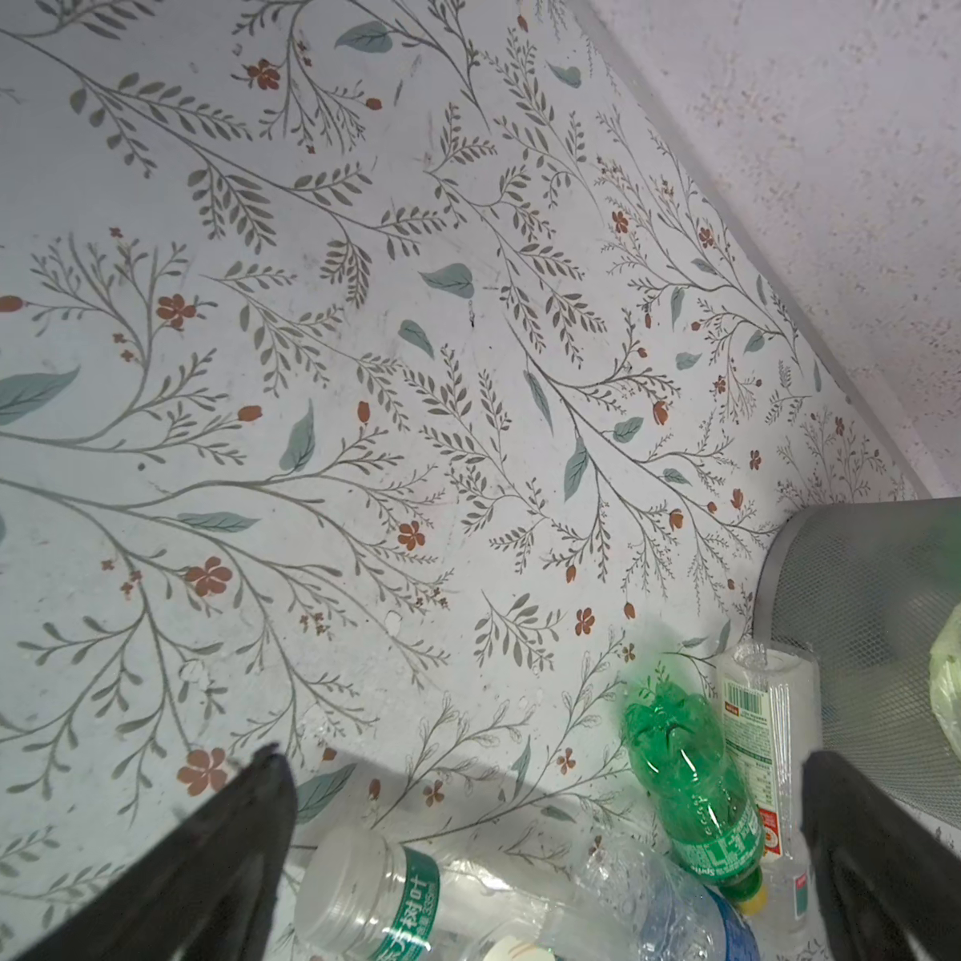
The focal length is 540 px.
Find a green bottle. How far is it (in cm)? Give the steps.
Pixel: (672, 732)
Edge pixels: (659, 815), (743, 779)
Apparent size = √((743 − 659)² + (815 − 779)²) = 91 px
True size ≈ 5.6 cm
Depth = focal length × true size / apparent size = 540 × 5.6 / 91 = 33.2 cm
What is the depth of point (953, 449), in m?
0.64
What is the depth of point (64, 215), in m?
0.21
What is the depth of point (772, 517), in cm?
46.8
